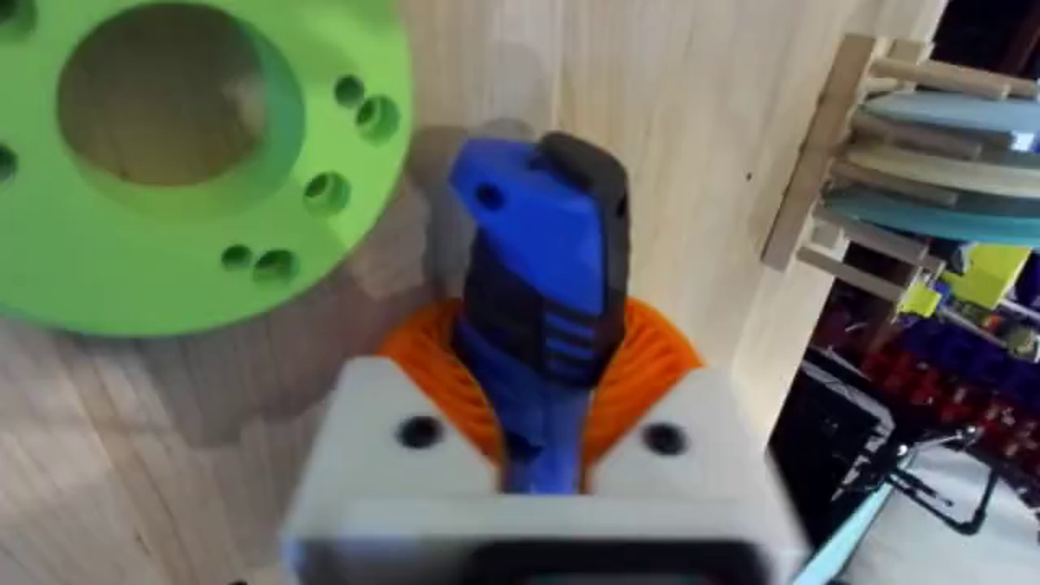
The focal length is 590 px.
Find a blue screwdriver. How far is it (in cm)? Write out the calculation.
Pixel: (537, 277)
Edges: (458, 315), (622, 312)
Span in the image = sqrt((622 - 458)^2 + (315 - 312)^2) = 164 px
True span ≈ 4.9 cm
Distance = focal length * true span / span in the image = 590 * 4.9 / 164 = 17.6 cm
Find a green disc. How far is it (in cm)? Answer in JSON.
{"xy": [181, 148], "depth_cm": 11.5}
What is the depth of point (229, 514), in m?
0.172
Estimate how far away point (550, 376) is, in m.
0.173
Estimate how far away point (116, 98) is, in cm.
10.5
